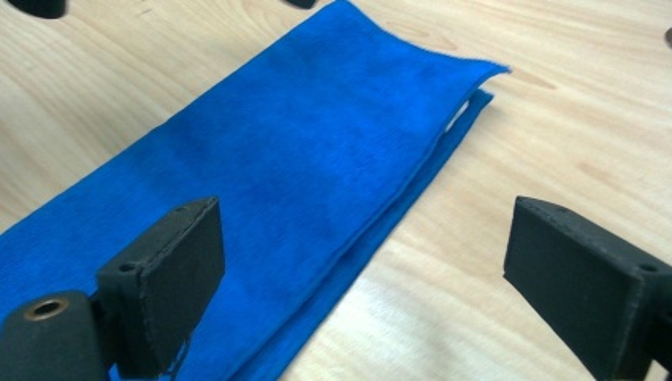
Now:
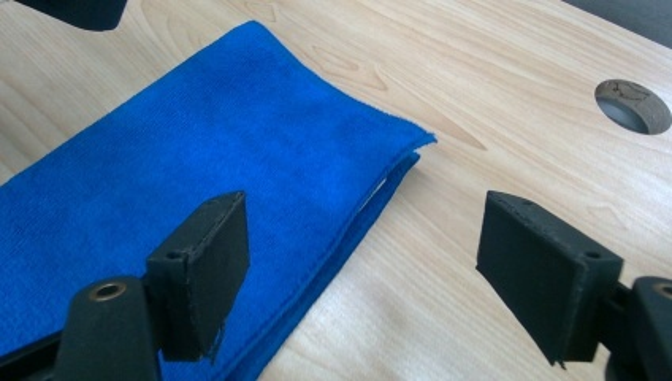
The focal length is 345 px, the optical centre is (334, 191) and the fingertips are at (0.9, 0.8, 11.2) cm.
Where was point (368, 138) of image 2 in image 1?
[446, 78]
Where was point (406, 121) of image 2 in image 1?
[480, 60]
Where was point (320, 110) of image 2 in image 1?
[402, 63]
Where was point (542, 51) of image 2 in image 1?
[605, 8]
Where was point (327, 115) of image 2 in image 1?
[408, 66]
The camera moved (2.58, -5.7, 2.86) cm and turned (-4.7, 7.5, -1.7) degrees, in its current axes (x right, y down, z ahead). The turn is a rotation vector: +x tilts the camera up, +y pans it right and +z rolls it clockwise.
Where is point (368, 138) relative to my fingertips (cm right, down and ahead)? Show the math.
Match in image 1: (446, 78)
Lens distortion: small
Corrected for the turn = (446, 78) rotated by (4.7, -7.5, 1.7) degrees = (404, 53)
Disparity in y = 53 - 138 = -85 px
Pixels from centre = 53 - 191 = -138 px
Depth = (focal length * move down - pixels from centre * move ahead) / disparity = (345 * (-5.7) - (-138) * 2.86) / (-85) = (-1966.5 - (-394.68)) / (-85) = -1571.82 / (-85) = 18.5 cm
Right of the camera = (x - centre x) * depth / focal length = (368 - 334) * 18.5 / 345 = 1.8 cm
Down from the camera = (y - centre y) * depth / focal length = (138 - 191) * 18.5 / 345 = -2.8 cm
From the fingertips = (right, down, depth) - fingertips = (1.8, -2.8, 18.5) - (0.9, 0.8, 11.2) = (0.9, -3.6, 7.3) cm
Between the fingers? no
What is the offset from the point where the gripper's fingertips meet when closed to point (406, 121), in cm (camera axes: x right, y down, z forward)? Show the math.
Match in image 1: (480, 60)
Lens distortion: small
Corrected for the turn = (480, 60) rotated by (4.7, -7.5, 1.7) degrees = (437, 37)
Disparity in y = 37 - 121 = -84 px
Pixels from centre = 37 - 191 = -154 px
Depth = (focal length * move down - pixels from centre * move ahead) / disparity = (345 * (-5.7) - (-154) * 2.86) / (-84) = (-1966.5 - (-440.44)) / (-84) = -1526.06 / (-84) = 18.2 cm
Right of the camera = (x - centre x) * depth / focal length = (406 - 334) * 18.2 / 345 = 3.8 cm
Down from the camera = (y - centre y) * depth / focal length = (121 - 191) * 18.2 / 345 = -3.7 cm
From the fingertips = (right, down, depth) - fingertips = (3.8, -3.7, 18.2) - (0.9, 0.8, 11.2) = (2.9, -4.5, 7.0) cm
Between the fingers? no
